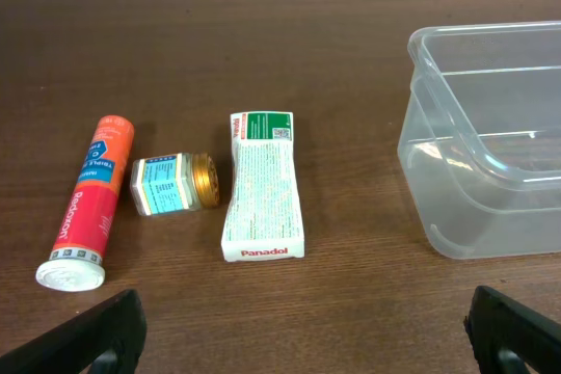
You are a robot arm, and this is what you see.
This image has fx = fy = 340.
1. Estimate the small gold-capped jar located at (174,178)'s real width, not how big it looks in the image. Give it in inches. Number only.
1.5
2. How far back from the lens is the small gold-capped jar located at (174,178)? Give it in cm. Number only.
22.0
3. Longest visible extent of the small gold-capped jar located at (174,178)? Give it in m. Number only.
0.055
